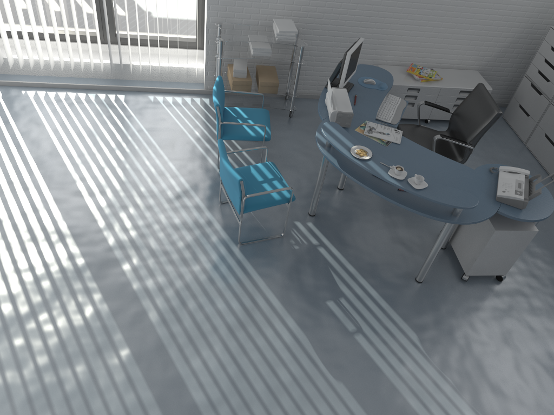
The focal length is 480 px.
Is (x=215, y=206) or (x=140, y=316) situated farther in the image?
(x=215, y=206)

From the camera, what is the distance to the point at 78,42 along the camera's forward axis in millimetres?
4903

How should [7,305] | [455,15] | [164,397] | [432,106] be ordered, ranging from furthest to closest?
[455,15]
[432,106]
[7,305]
[164,397]

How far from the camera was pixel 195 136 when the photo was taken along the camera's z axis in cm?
481

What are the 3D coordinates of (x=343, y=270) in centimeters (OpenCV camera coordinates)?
(53, 50, 381)

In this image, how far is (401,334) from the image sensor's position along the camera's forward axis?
346 centimetres

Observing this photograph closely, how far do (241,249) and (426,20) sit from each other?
129 inches

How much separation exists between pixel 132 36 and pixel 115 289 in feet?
10.7

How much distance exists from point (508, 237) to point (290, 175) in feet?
6.42

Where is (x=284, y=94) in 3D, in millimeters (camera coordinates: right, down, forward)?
(77, -1185, 5038)

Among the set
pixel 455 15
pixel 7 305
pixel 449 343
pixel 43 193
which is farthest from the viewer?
pixel 455 15

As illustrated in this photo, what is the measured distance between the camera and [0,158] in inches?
166

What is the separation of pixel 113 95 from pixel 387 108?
9.49ft

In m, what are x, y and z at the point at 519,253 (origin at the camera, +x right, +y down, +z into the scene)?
(1.87, 0.36, 3.71)

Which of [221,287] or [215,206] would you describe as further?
[215,206]

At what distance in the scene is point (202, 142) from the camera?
4.76 metres

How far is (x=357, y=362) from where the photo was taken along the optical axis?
325 cm

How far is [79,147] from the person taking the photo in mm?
4461

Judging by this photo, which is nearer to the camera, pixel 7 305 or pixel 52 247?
pixel 7 305

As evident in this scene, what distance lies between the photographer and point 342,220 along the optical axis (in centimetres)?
422

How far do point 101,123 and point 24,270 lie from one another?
6.11ft

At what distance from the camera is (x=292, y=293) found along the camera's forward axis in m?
3.59

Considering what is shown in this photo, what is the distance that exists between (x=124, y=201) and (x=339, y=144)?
6.15ft
